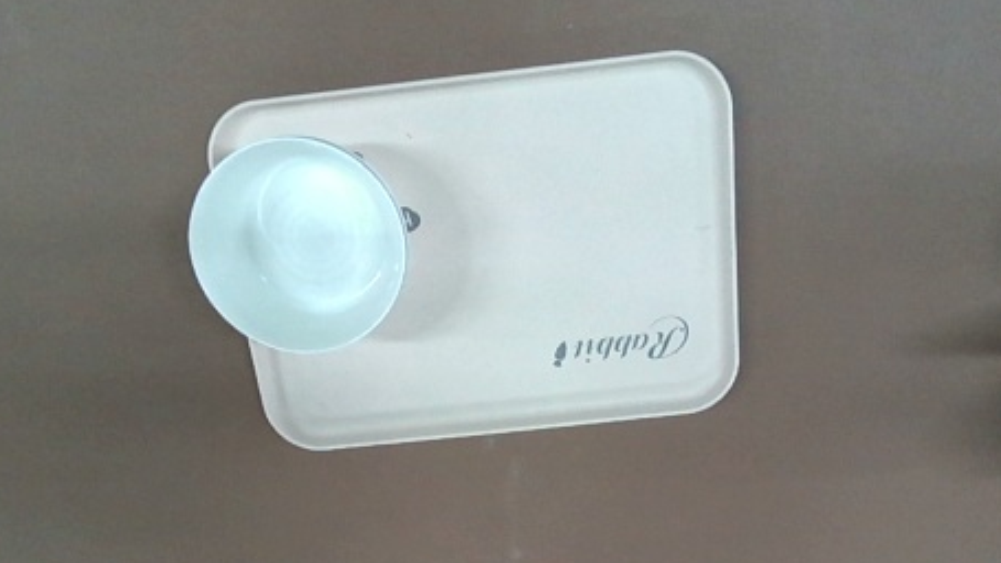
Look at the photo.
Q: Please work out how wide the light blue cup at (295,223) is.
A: 118 mm
